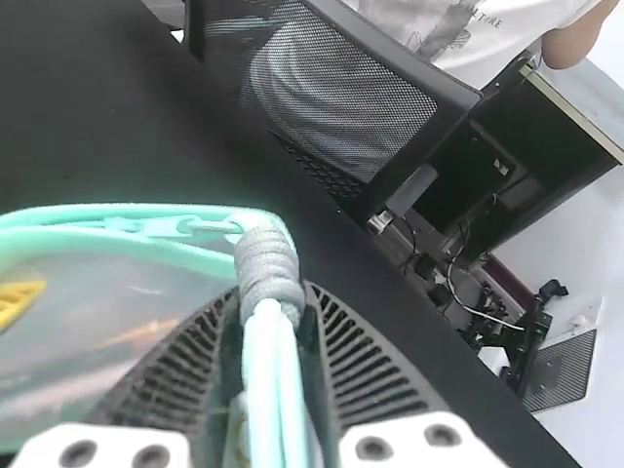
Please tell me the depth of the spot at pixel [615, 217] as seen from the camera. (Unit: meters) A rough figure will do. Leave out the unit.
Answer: 1.22
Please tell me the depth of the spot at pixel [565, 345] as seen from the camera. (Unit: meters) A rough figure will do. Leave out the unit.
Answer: 1.11
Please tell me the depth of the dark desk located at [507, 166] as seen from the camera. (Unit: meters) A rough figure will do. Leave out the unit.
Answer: 1.26
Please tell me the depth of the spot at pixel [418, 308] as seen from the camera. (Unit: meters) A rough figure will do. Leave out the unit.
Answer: 0.50
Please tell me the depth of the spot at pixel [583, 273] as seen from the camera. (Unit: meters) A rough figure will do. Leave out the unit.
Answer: 1.31
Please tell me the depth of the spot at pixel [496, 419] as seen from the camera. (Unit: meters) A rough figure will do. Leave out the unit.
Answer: 0.46
